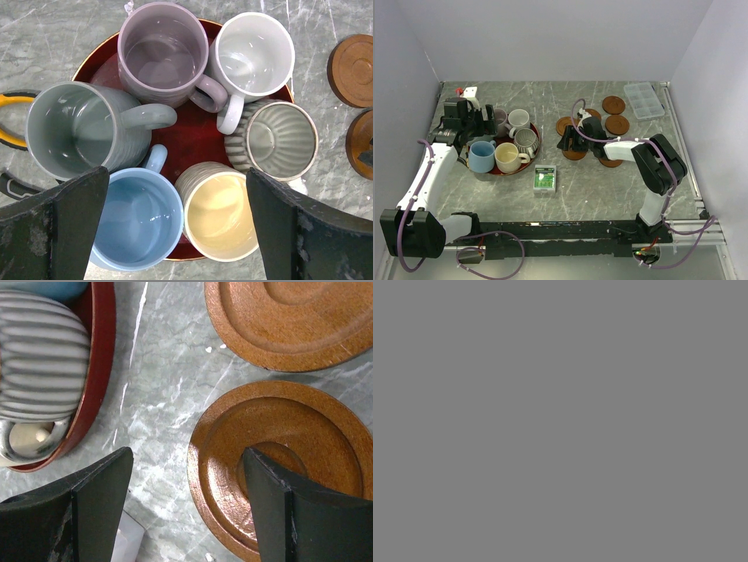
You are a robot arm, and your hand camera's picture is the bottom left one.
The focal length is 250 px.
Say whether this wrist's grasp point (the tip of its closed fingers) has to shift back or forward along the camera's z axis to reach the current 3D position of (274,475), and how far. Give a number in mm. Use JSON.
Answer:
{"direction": "back", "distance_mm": 54}

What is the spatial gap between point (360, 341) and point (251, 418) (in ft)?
0.21

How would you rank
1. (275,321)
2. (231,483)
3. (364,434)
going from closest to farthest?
(364,434)
(275,321)
(231,483)

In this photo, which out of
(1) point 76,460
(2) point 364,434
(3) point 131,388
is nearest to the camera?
(2) point 364,434

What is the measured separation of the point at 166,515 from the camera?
20.0 cm

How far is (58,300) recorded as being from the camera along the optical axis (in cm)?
21.8

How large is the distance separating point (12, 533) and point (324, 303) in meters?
0.15

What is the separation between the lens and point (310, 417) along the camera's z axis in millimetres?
126

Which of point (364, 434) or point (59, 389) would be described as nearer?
point (364, 434)

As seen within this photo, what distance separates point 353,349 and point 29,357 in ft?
0.62

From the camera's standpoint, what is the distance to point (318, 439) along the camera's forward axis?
0.412 feet

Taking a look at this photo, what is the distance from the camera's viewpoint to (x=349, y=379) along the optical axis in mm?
122

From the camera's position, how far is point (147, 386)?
200 millimetres

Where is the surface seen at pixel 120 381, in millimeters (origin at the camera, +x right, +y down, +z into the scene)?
(-55, -34, 217)

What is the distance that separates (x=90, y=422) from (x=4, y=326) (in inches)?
3.97

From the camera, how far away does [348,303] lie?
0.11 meters

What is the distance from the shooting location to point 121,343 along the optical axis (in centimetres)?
21.3

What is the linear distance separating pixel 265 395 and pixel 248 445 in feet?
0.10

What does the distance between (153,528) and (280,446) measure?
13.1cm

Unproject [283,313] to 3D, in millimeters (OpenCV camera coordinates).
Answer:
(51, -57, 130)

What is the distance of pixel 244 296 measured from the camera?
0.461 ft

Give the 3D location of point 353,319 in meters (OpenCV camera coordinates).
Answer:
(0.077, -0.047, 0.112)

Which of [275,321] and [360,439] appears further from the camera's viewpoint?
[275,321]

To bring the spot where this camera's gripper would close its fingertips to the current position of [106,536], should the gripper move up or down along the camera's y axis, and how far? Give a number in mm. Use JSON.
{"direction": "down", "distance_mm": 31}

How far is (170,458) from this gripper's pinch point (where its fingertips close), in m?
0.05

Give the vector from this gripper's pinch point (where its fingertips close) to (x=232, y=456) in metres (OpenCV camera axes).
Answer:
(0.027, 0.003, 0.004)

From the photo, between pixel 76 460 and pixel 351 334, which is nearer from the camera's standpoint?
pixel 351 334
